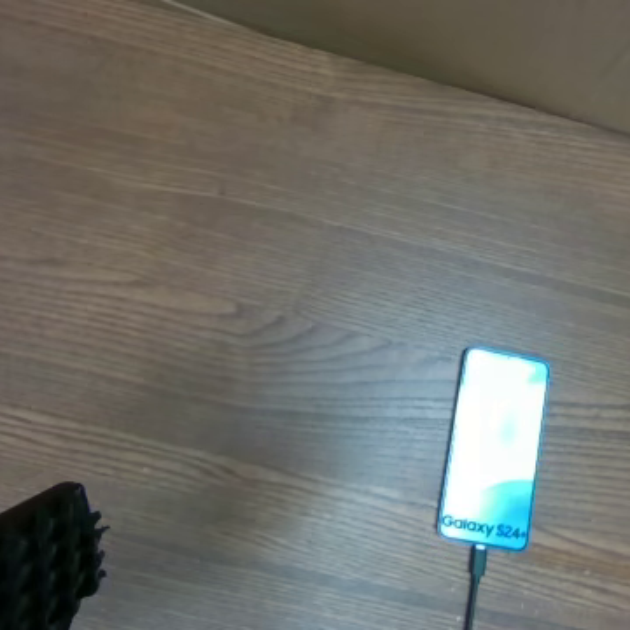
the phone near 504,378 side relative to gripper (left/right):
right
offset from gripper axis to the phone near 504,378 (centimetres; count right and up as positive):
[11.6, -18.9]
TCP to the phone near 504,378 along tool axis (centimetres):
34.3
